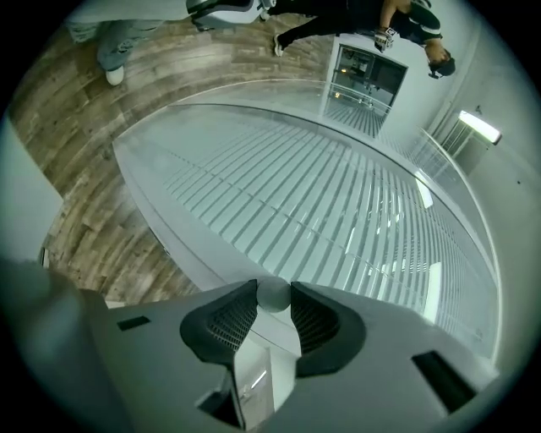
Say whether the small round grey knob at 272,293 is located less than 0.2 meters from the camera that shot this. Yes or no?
yes
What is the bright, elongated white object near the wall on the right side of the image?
It appears to be a lit, elongated light fixture.
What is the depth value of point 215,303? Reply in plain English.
0.061 meters from the camera.
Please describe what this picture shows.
A wide-angle view shows a gripper with two dark, ribbed fingers in front of a large white slatted structure, with people partly visible along the top edge of an indoor room.
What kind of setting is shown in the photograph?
The setting is an indoor room with a wood-look plank floor and pale walls.
